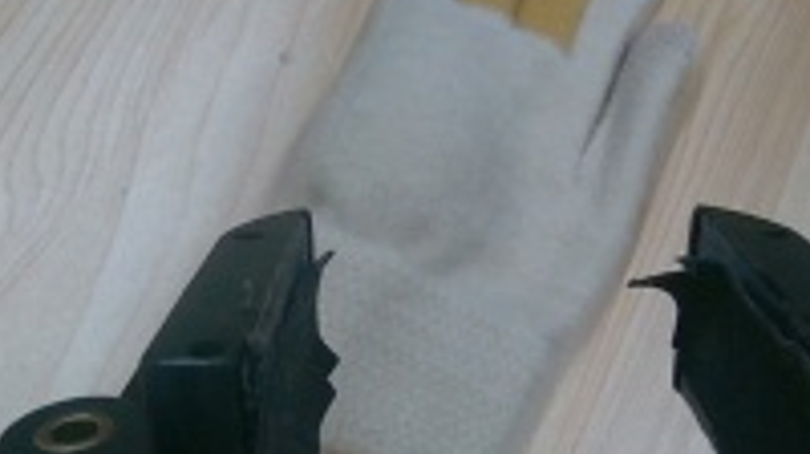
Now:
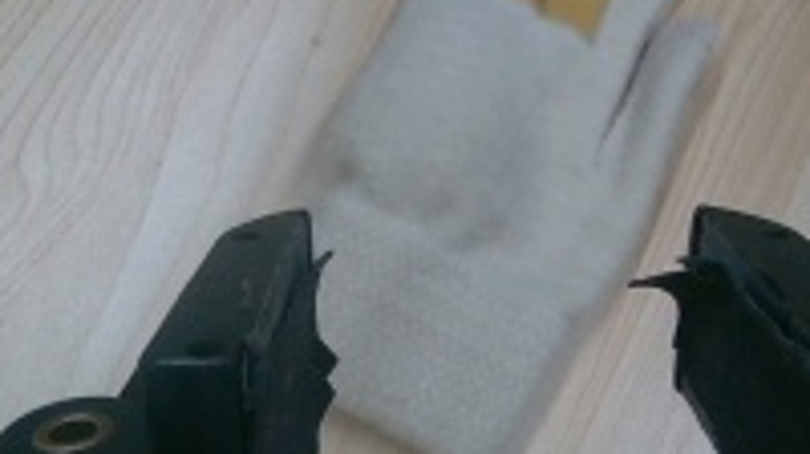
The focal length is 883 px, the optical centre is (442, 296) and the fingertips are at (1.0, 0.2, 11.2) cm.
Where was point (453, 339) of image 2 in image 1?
[432, 367]
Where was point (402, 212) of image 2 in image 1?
[377, 238]
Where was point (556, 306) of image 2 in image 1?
[538, 328]
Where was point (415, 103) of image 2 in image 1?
[387, 123]
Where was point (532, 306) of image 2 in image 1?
[513, 329]
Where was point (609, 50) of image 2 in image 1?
[587, 60]
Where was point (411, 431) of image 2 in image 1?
out of view
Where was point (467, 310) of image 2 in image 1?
[446, 336]
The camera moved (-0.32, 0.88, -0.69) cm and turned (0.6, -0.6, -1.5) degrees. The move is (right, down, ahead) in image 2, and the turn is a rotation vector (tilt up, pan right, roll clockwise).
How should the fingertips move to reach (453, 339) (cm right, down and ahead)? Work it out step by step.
Same point in image 1: (432, 367)
Lens distortion: small
Corrected for the turn = (432, 367) rotated by (-0.6, 0.6, 1.5) degrees = (439, 376)
Shift in y = 376 − 339 = 37 px
Pixels from centre = 376 − 296 = 80 px
Depth = (focal length × move down − pixels from centre × move ahead) / shift = (883 × 0.88 − 80 × (-0.69)) / 37 = (777.04 − (-55.2)) / 37 = 832.24 / 37 = 22.5 cm
Right of the camera = (x − centre x) × depth / focal length = (453 − 442) × 22.5 / 883 = 0.3 cm
Down from the camera = (y − centre y) × depth / focal length = (339 − 296) × 22.5 / 883 = 1.1 cm
Offset = (right, down, depth) − fingertips = (0.3, 1.1, 22.5) − (1.0, 0.2, 11.2) = (-0.7, 0.9, 11.3) cm
Between the fingers? no
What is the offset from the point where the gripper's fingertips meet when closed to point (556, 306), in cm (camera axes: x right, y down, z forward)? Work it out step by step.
Same point in image 1: (538, 328)
Lens distortion: small
Corrected for the turn = (538, 328) rotated by (-0.6, 0.6, 1.5) degrees = (546, 340)
Shift in y = 340 − 306 = 34 px
Pixels from centre = 340 − 296 = 44 px
Depth = (focal length × move down − pixels from centre × move ahead) / shift = (883 × 0.88 − 44 × (-0.69)) / 34 = (777.04 − (-30.36)) / 34 = 807.4 / 34 = 23.7 cm
Right of the camera = (x − centre x) × depth / focal length = (556 − 442) × 23.7 / 883 = 3.1 cm
Down from the camera = (y − centre y) × depth / focal length = (306 − 296) × 23.7 / 883 = 0.3 cm
Offset = (right, down, depth) − fingertips = (3.1, 0.3, 23.7) − (1.0, 0.2, 11.2) = (2.1, 0.1, 12.5) cm
Between the fingers? no
